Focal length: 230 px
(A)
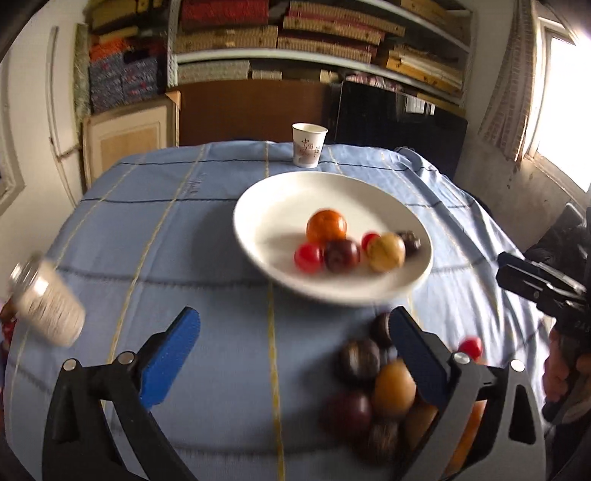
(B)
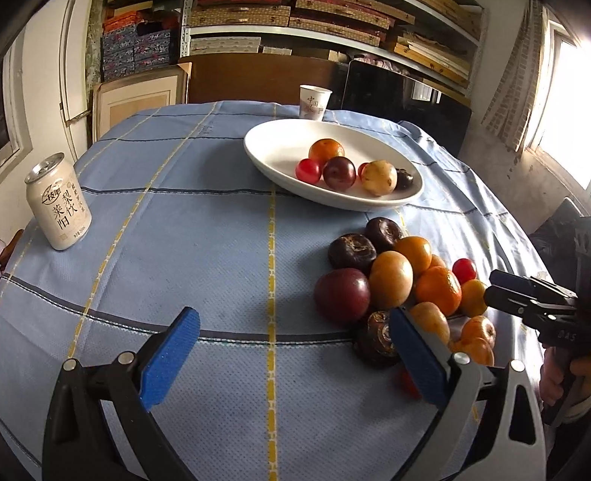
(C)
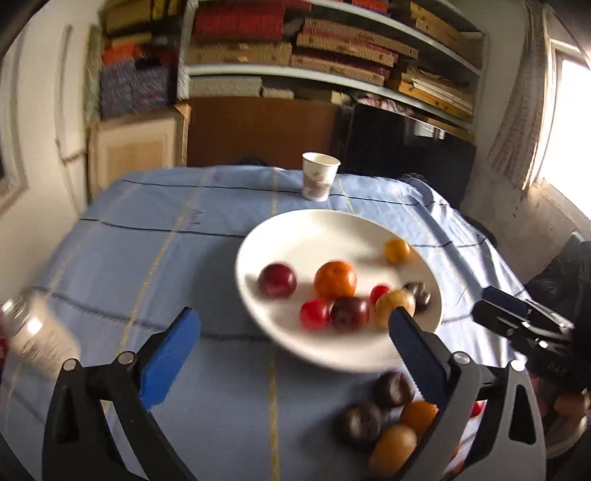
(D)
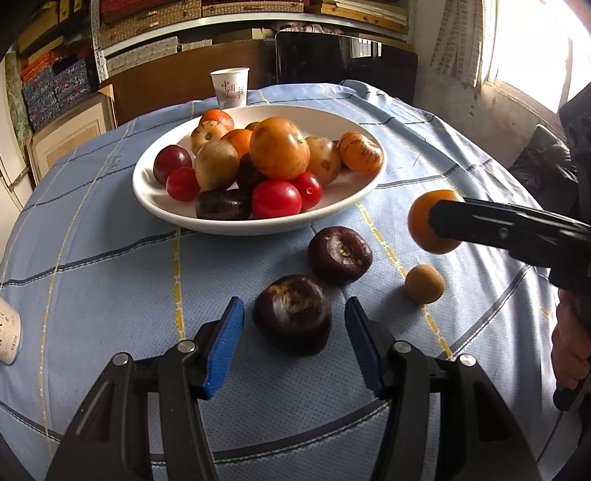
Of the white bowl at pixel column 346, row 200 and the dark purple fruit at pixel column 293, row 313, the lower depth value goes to the dark purple fruit.
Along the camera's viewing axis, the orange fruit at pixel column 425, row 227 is 0.110 metres out.
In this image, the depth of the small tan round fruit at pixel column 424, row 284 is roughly 0.130 metres.
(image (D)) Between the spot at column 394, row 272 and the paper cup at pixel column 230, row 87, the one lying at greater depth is the paper cup at pixel column 230, row 87.
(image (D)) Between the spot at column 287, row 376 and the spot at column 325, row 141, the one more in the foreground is the spot at column 287, row 376.
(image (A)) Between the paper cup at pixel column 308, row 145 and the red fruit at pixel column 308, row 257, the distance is 0.292 metres.
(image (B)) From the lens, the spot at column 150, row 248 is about 0.183 metres away.
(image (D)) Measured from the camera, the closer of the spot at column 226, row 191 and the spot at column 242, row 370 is the spot at column 242, row 370.
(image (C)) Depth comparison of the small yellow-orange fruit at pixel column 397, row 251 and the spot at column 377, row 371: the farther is the small yellow-orange fruit at pixel column 397, row 251.
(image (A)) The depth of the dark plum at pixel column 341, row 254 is 0.229 metres.
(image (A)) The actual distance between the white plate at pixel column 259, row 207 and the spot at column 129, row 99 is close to 1.366 metres.
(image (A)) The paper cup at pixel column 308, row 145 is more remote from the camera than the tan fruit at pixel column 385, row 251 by 0.204 metres.
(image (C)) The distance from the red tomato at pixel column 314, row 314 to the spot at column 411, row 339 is 0.135 metres.
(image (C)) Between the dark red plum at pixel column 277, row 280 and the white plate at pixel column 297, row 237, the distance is 0.107 metres.
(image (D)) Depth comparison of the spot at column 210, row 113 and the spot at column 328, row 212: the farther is the spot at column 210, row 113.
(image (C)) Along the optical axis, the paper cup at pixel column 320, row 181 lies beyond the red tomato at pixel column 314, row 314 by 0.223 metres.
